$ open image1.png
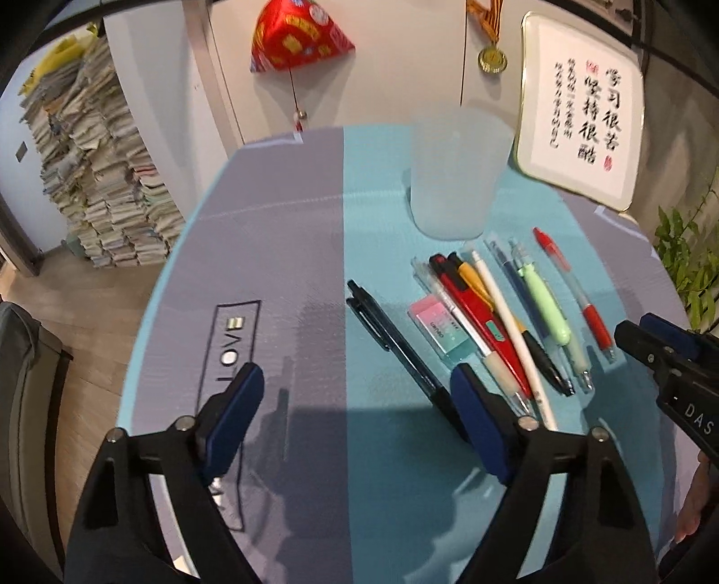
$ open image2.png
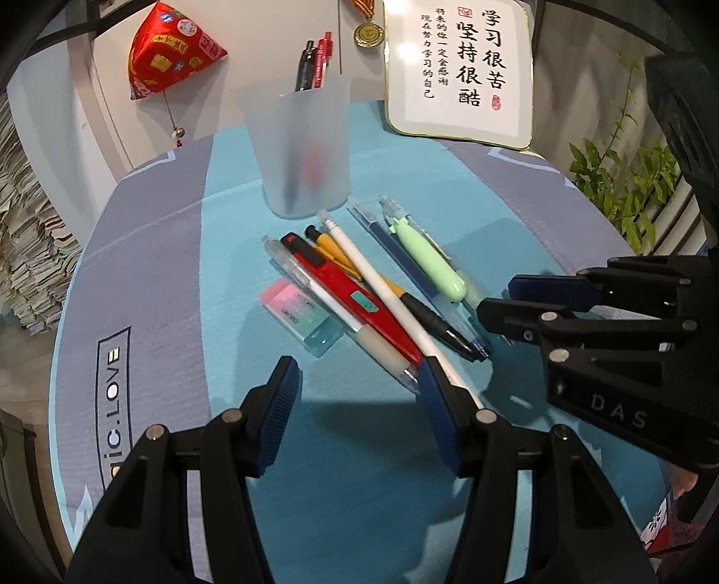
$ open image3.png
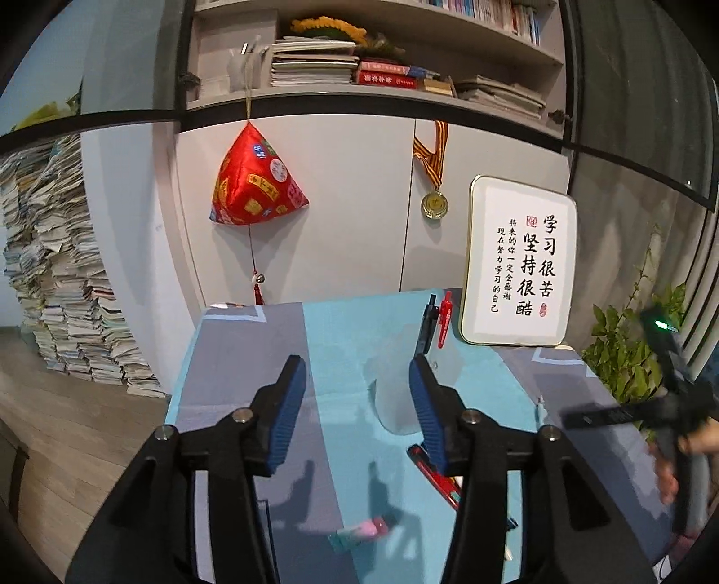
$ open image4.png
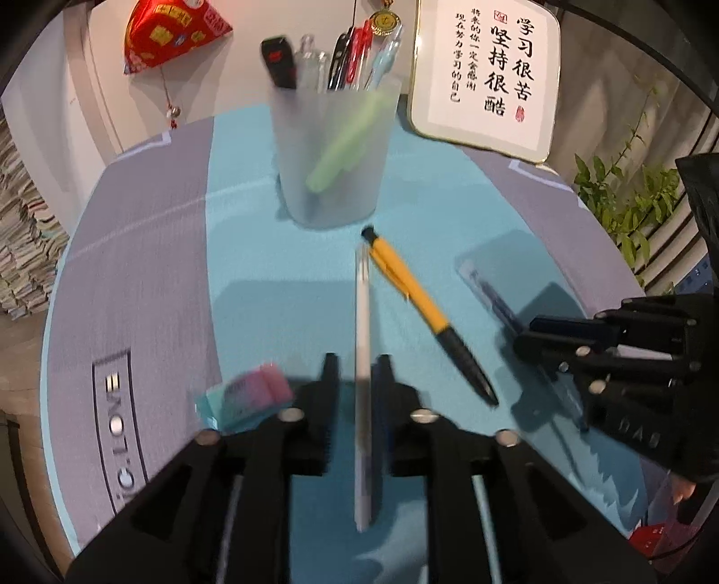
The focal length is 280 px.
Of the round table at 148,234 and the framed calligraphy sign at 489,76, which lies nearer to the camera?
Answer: The round table.
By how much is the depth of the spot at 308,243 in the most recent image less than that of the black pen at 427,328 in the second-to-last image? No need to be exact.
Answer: 3 inches.
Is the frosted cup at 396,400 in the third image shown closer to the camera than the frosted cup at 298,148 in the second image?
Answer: No.
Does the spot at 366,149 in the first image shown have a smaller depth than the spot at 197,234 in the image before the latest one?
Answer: Yes.
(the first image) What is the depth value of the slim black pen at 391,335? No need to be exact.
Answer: 7 inches.
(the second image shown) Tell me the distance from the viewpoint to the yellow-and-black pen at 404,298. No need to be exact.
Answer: 6 inches.
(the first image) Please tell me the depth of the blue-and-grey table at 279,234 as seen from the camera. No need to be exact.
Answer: 9 inches.
